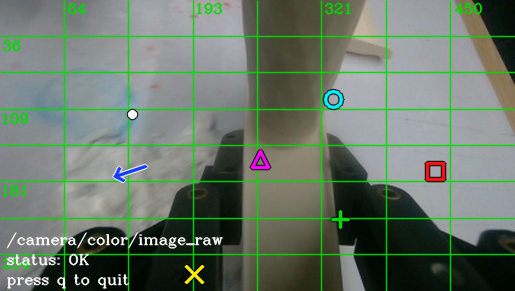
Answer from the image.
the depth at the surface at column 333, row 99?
20.8 centimeters
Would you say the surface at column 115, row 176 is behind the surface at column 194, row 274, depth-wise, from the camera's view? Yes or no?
yes
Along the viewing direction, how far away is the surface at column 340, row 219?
7.9 centimeters
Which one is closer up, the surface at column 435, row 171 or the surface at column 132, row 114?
the surface at column 132, row 114
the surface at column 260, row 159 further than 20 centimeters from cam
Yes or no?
no
